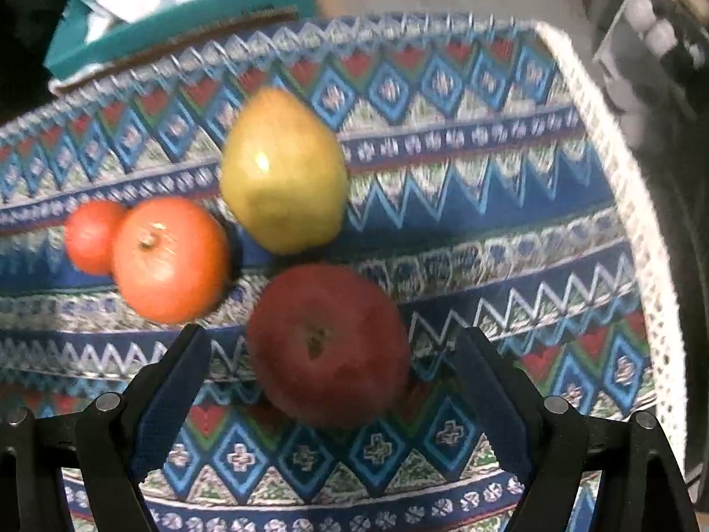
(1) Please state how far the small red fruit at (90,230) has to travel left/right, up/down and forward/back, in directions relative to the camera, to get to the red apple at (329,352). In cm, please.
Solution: Right 13.1 centimetres, down 4.4 centimetres, back 4.0 centimetres.
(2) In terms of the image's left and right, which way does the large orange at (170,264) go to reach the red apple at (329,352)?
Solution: Right.
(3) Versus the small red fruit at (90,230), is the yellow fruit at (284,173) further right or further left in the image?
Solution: Right.
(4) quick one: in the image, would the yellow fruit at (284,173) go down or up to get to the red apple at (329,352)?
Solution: Down.
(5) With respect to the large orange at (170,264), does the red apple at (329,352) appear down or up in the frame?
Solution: Down.
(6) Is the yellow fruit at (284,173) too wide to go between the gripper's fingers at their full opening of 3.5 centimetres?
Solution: Yes.
